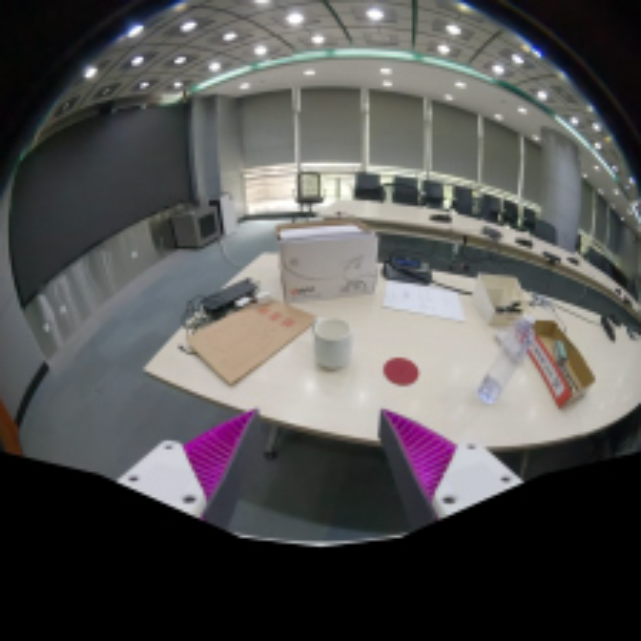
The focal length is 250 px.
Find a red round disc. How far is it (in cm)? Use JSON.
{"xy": [396, 370], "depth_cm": 59.3}
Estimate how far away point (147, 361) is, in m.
1.583
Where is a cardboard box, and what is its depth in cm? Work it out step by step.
Location: (324, 258)
Endpoints: (282, 264), (376, 254)
Span in the image = √((376 - 282)² + (264 - 254)²) = 95 px
Actual span ≈ 30.9 cm
Distance = focal length · actual span / span in the image = 250 · 30.9 / 95 = 81.3 cm
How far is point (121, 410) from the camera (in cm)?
117.9
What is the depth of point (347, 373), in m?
0.593
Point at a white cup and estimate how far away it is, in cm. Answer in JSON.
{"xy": [330, 344], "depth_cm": 55.0}
